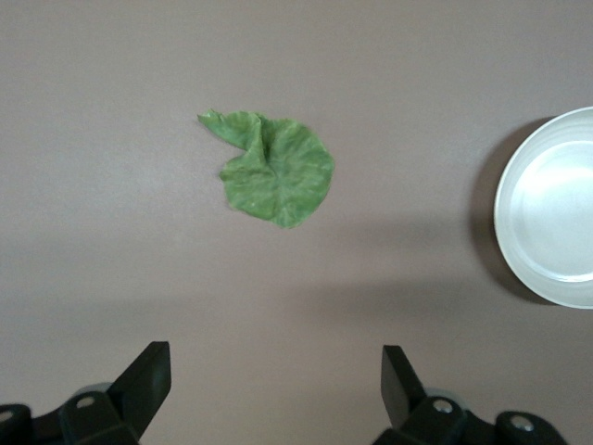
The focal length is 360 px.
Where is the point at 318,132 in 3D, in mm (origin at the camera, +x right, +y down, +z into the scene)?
(19, -96, 367)

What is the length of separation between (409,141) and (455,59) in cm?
9.4

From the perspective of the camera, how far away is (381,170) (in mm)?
369

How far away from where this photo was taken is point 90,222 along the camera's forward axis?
1.224 feet

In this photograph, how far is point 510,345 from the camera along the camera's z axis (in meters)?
0.384

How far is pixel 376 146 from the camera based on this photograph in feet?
1.205

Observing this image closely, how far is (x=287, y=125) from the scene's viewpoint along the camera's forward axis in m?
0.359

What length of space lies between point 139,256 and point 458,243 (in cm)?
33.5

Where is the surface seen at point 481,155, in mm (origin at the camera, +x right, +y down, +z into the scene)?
(187, -73, 368)

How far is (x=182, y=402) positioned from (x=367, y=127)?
353 millimetres

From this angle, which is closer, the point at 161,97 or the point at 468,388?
the point at 161,97

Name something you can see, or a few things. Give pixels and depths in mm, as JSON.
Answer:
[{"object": "leaf", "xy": [274, 166], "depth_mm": 366}]

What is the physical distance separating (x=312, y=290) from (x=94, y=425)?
29.4 centimetres

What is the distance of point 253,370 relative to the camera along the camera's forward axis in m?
0.385

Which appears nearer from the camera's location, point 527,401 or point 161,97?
point 161,97

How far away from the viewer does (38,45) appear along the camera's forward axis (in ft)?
1.179

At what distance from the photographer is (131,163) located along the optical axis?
36.9 centimetres
